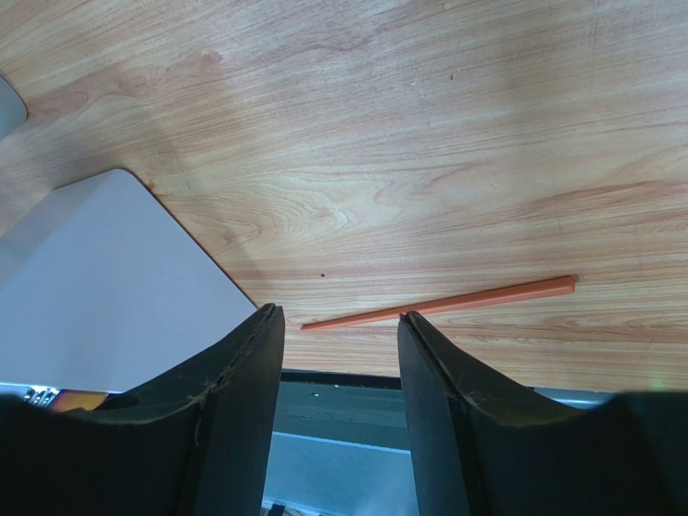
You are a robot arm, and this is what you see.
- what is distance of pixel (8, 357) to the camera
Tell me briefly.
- Estimated at 20.0 cm.
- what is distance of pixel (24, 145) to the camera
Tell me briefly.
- Estimated at 27.6 cm.
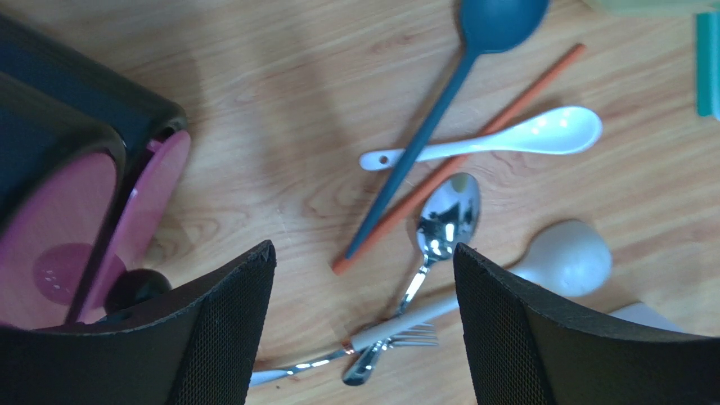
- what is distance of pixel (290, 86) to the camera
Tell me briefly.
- Estimated at 19.1 cm.
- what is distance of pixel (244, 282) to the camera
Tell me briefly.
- Estimated at 11.2 cm.
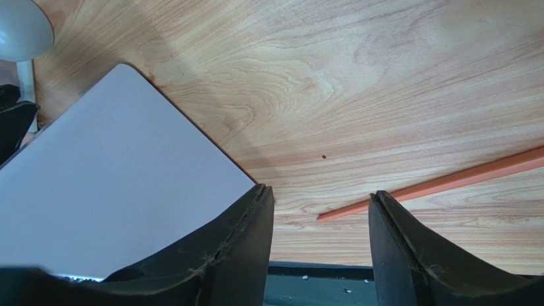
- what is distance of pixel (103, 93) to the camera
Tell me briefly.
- Estimated at 25.0 cm.
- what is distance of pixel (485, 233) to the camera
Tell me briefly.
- Estimated at 23.1 cm.
